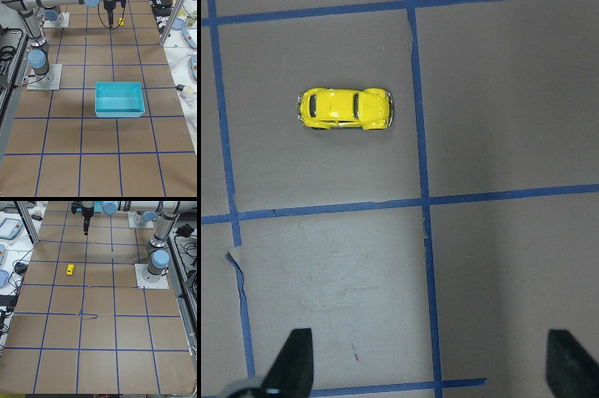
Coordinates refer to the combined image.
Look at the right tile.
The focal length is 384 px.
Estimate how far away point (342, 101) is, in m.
0.446
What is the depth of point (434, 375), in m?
0.499
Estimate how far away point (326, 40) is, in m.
0.466
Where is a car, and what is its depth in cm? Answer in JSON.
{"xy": [345, 109], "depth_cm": 44.6}
